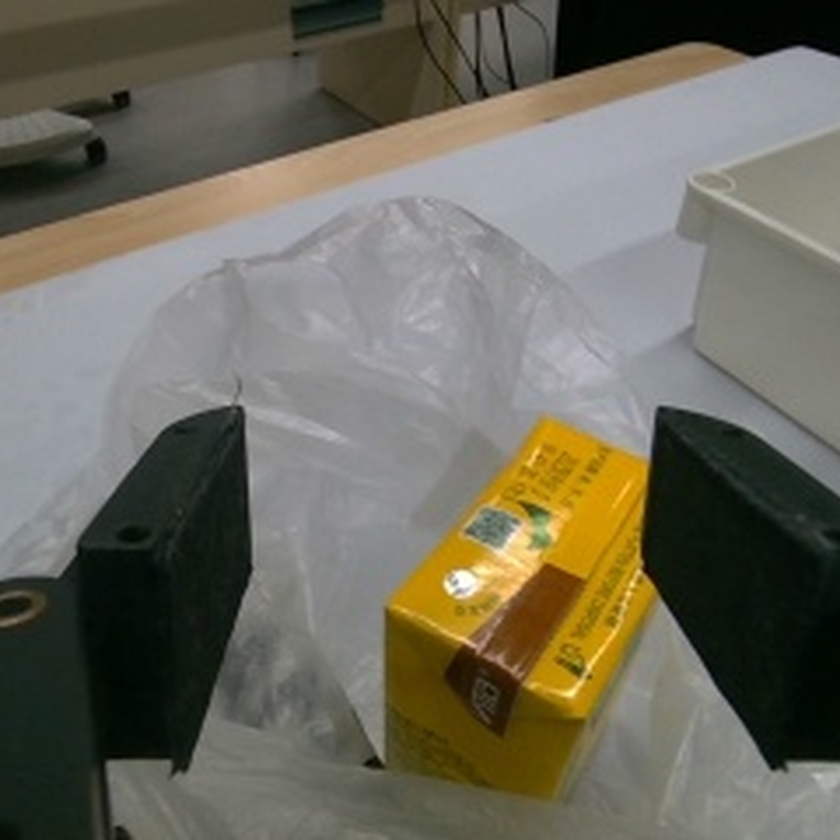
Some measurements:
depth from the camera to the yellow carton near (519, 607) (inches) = 5.5
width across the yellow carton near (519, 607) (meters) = 0.039
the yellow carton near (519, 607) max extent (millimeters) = 79
